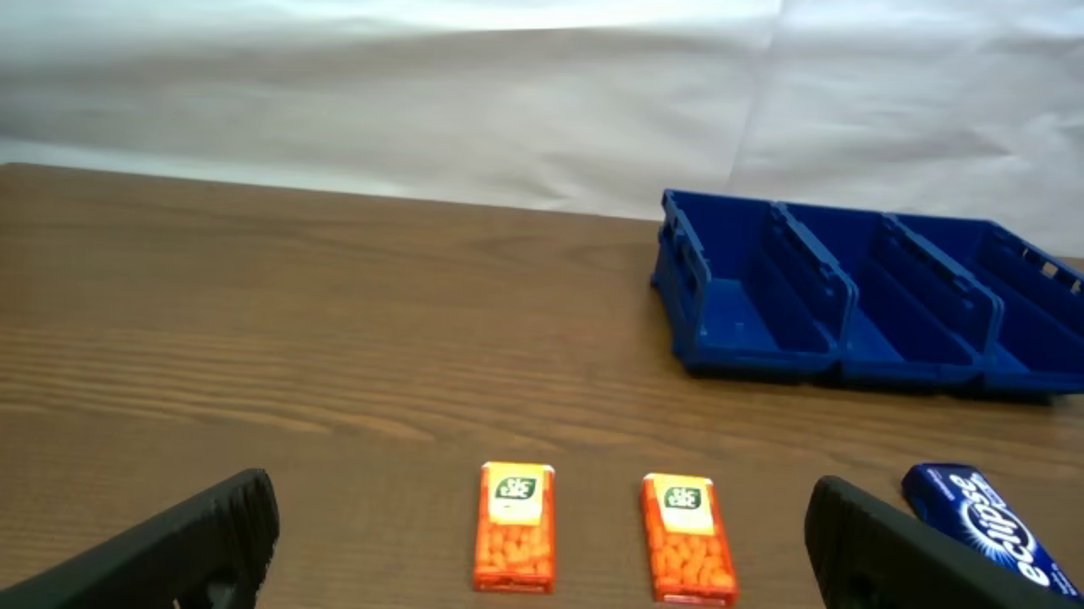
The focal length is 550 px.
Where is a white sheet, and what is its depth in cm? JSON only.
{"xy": [547, 104], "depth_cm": 53.4}
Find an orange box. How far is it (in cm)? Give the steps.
Position in the image: (517, 532)
Opposite edges: (478, 527), (554, 527)
Size in the image = 554 − 478 = 76 px
Real size ≈ 3.7 cm
Depth = focal length × real size ÷ size in the image = 550 × 3.7 ÷ 76 = 26.8 cm
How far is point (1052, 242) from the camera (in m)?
0.613
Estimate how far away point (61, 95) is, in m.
0.540
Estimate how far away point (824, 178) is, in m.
0.570
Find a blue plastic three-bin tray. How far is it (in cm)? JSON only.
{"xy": [796, 261], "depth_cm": 40.8}
